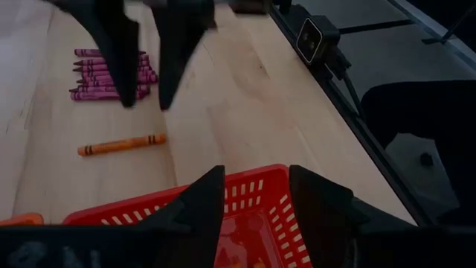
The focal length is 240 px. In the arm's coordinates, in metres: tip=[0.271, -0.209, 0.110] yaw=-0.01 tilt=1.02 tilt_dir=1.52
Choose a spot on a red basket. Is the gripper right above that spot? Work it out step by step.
Red basket: pixel (260, 235)
Going straight down, the gripper lands at: (243, 244)
Offset right in the picture ~ 0.014 m
Offset up in the picture ~ 0.007 m
Picture right, in the arm's axes = (cos(yaw), sin(yaw)) = (cos(-0.01), sin(-0.01)) = (1.000, -0.010)
Picture up, in the arm's axes = (-sin(yaw), cos(yaw)) = (0.010, 1.000)
Move = offset right * picture right + offset up * picture up = 0.014 * (1.000, -0.010) + 0.007 * (0.010, 1.000) = (0.014, 0.007) m
Target = tip + move = (0.271, -0.209) + (0.014, 0.007) = (0.285, -0.202) m
Distance to move = sqrt(0.014**2 + 0.007**2) = 0.016 m
Lined up (within 0.02 m)? 0.016 < 0.02, so yes
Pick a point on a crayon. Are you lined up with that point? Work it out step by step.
Crayon: pixel (152, 140)
Going straight down, the gripper lands at: (243, 244)
Offset right in the picture ~ -0.094 m
Offset up in the picture ~ 0.099 m
Picture right, in the arm's axes = (cos(yaw), sin(yaw)) = (cos(-0.01), sin(-0.01)) = (1.000, -0.010)
Picture up, in the arm's axes = (-sin(yaw), cos(yaw)) = (0.010, 1.000)
Move = offset right * picture right + offset up * picture up = -0.094 * (1.000, -0.010) + 0.099 * (0.010, 1.000) = (-0.093, 0.100) m
Target = tip + move = (0.271, -0.209) + (-0.093, 0.100) = (0.178, -0.109) m
Distance to move = sqrt((-0.093)**2 + 0.100**2) = 0.137 m
Lined up (within 0.02 m)? 0.137 >= 0.02, so no
